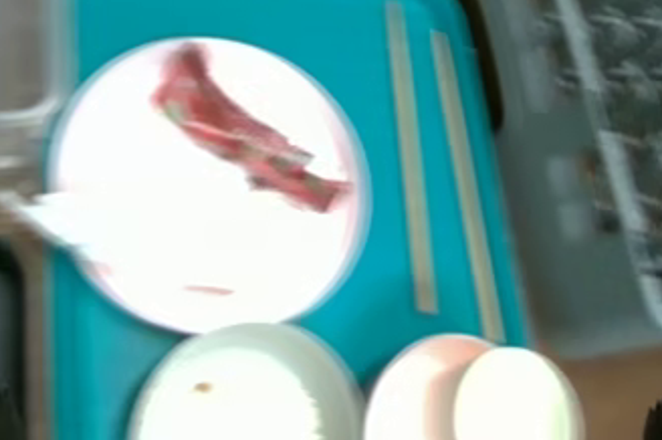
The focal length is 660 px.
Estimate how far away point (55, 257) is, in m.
0.36
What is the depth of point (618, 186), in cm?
41.3
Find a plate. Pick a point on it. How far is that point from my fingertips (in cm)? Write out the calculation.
Where the fingertips would meet: pixel (329, 420), depth ~ 9.5 cm
Plate: pixel (208, 154), depth ~ 40.9 cm
Forward = object depth - fingertip depth = 40.9 - 9.5 = 31.4 cm
Right of the fingertips ~ -7.8 cm
Down from the fingertips ~ -5.5 cm
Straight-line distance = sqrt(forward**2 + right**2 + down**2) = sqrt(31.4**2 + (-7.8)**2 + (-5.5)**2) = 32.8 cm
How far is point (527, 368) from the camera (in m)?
0.36
